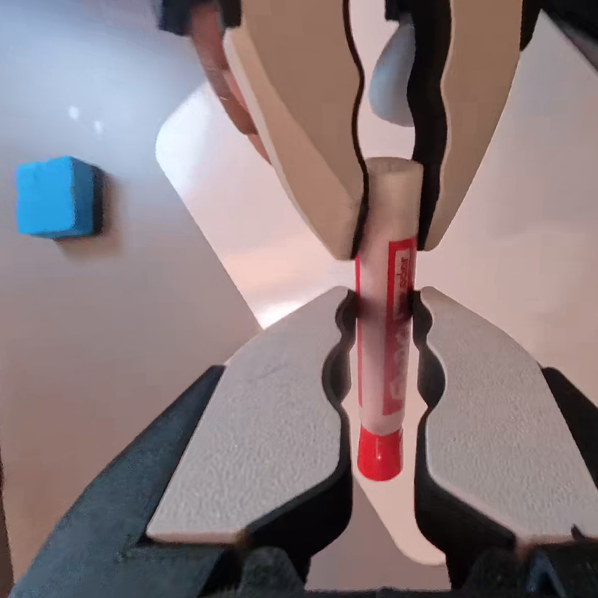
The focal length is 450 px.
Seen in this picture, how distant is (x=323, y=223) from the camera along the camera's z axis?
113 millimetres

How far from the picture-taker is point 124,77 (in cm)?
35.1

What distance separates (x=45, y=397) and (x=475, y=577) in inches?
14.81

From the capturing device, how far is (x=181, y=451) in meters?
0.079

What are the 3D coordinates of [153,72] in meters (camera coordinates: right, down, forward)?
(-0.092, -0.152, 0.339)

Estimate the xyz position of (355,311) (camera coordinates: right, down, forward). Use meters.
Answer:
(0.018, 0.004, 0.133)

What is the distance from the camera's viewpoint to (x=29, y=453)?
37.1 centimetres

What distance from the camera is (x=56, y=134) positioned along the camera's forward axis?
37.8 cm

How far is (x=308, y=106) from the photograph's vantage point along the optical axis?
0.326 ft

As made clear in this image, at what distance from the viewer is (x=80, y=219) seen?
0.342 metres

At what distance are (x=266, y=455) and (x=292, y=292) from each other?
206mm

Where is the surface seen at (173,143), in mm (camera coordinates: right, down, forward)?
(-77, -102, 327)

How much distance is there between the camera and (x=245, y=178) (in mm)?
300

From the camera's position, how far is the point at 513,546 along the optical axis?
5.6cm
